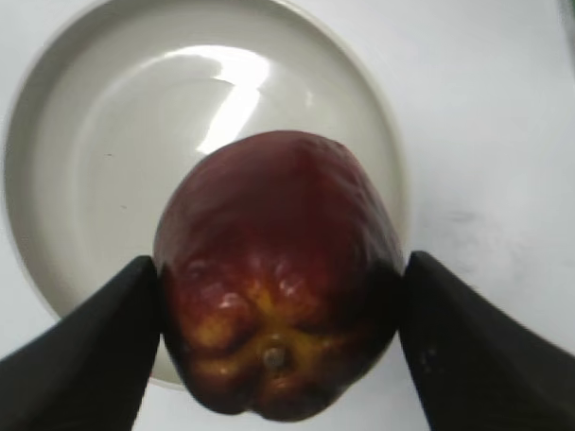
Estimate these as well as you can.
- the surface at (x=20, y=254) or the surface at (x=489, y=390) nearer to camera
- The surface at (x=489, y=390)
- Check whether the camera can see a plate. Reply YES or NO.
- YES
